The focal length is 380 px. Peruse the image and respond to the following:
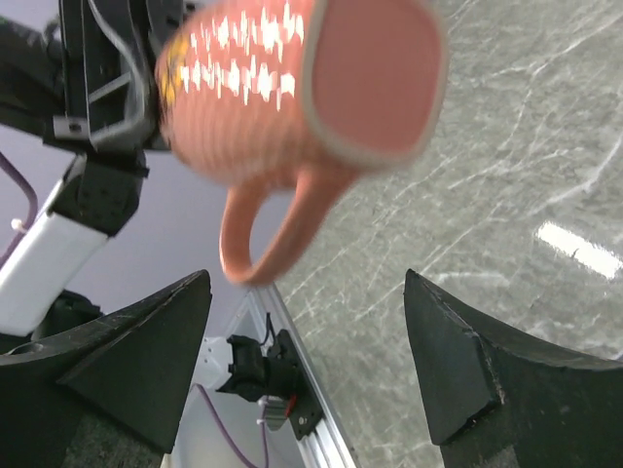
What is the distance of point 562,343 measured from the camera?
37.0cm

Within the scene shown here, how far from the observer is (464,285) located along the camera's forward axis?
474 mm

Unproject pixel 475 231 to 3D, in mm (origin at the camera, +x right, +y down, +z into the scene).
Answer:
(200, -1, 487)

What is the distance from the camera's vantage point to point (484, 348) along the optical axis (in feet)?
0.252

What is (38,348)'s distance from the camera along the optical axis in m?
0.076

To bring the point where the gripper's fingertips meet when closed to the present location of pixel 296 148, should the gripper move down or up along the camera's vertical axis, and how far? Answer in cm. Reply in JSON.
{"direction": "up", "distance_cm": 4.1}

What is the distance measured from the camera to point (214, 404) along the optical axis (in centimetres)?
86.5

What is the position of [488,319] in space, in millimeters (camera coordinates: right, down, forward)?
(43, 22, 95)

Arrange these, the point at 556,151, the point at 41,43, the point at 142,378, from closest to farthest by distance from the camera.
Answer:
the point at 142,378 → the point at 41,43 → the point at 556,151

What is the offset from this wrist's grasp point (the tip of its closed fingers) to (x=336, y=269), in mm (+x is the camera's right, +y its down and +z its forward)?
(37, 49, 540)

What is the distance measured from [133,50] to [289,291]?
2.149 ft

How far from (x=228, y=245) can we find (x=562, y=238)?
1.240ft

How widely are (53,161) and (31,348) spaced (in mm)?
707

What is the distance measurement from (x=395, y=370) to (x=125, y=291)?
0.582 metres

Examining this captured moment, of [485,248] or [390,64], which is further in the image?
[485,248]

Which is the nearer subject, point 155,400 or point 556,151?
point 155,400

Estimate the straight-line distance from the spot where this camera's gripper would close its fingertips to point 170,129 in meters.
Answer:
0.081

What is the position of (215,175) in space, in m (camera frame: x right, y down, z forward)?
(-0.039, -0.022, 0.144)

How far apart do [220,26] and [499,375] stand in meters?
0.118

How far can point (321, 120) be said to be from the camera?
0.309 feet

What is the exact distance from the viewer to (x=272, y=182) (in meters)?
0.128

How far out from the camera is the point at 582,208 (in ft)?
1.293

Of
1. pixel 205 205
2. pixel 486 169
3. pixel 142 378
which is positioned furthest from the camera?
pixel 205 205

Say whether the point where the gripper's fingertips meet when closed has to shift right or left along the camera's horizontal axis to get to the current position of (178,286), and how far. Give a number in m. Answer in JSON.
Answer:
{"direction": "left", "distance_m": 0.040}

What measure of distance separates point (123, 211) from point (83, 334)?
0.893 feet

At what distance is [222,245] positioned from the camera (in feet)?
0.555
